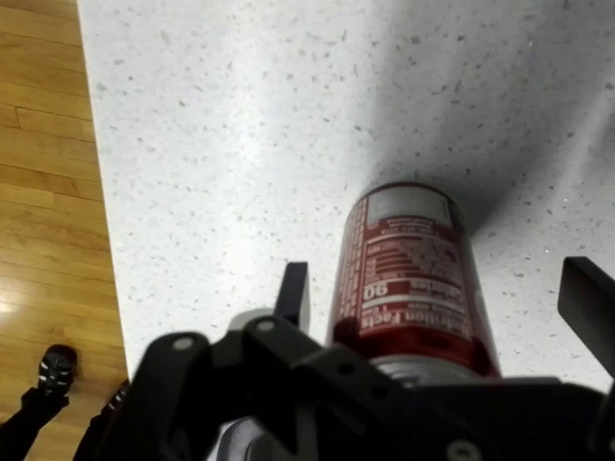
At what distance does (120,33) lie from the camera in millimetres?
189

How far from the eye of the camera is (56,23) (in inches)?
43.37

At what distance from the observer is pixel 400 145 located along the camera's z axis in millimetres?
193

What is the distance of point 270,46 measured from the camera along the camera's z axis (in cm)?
18.1

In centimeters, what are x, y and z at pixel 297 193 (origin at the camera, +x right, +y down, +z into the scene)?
(-0.4, -1.7, 21.4)

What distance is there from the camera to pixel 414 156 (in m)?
0.195

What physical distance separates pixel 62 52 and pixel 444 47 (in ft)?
3.911

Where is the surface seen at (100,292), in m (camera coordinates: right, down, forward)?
(-0.644, 0.194, 1.530)

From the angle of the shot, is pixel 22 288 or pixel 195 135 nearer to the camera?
pixel 195 135

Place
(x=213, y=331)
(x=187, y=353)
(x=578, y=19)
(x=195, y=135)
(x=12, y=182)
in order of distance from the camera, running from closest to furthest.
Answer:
(x=187, y=353), (x=578, y=19), (x=195, y=135), (x=213, y=331), (x=12, y=182)

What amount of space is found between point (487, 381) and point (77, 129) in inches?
52.21

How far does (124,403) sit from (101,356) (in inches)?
70.44

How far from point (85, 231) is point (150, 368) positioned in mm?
1435

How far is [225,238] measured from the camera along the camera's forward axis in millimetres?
235

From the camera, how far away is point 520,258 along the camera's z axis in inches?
8.33

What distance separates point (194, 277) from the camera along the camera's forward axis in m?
0.253

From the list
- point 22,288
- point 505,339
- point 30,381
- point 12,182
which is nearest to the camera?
point 505,339

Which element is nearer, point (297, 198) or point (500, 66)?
point (500, 66)

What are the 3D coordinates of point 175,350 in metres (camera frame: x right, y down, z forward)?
(-0.029, 0.027, 0.108)

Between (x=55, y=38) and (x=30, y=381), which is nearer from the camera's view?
(x=55, y=38)

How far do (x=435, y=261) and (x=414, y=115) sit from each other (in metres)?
0.063

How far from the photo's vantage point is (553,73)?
16.8 cm

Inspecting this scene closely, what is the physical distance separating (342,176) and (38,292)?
1634mm
